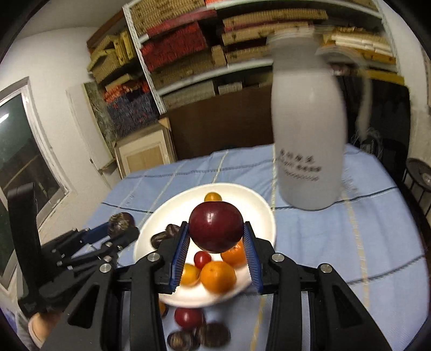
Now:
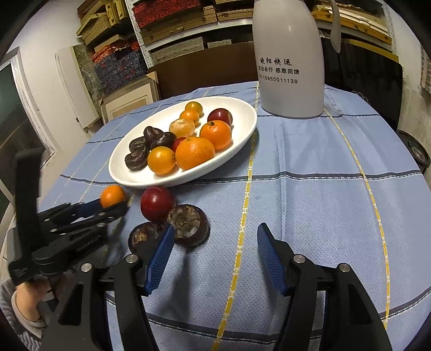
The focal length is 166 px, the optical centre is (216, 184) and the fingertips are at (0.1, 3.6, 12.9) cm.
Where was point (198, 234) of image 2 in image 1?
[222, 343]
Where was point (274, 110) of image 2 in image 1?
[292, 201]
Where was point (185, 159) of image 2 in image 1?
[209, 286]
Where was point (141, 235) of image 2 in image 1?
[177, 340]
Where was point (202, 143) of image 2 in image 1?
[223, 271]
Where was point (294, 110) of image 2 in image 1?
[311, 203]
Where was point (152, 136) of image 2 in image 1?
[174, 234]
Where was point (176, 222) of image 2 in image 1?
[206, 340]
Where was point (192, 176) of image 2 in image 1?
[216, 300]
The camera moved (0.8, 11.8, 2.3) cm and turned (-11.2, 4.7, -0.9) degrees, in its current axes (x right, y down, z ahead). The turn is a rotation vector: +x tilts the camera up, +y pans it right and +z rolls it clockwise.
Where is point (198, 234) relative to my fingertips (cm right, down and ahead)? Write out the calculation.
Match in image 1: (222, 343)
Lens distortion: too large to triangulate
Depth by eye ~ 14.0 cm
Right of the camera ~ -1.6 cm
Down from the camera ~ 4.4 cm
From the fingertips = (right, down, depth) - fingertips = (-1.6, 4.4, 14.0) - (0.1, 3.6, 12.9) = (-1.7, 0.8, 1.1) cm
Would the fingertips close on that exact spot? maybe
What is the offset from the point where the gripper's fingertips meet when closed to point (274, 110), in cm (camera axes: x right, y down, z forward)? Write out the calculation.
Match in image 1: (292, 201)
Lens distortion: too large to triangulate
Depth by eye ~ 28.1 cm
Right of the camera ~ 11.1 cm
Down from the camera ~ -13.9 cm
From the fingertips = (right, down, depth) - fingertips = (11.1, -13.9, 28.1) - (0.1, 3.6, 12.9) = (11.0, -17.5, 15.2) cm
Would the fingertips close on that exact spot? no
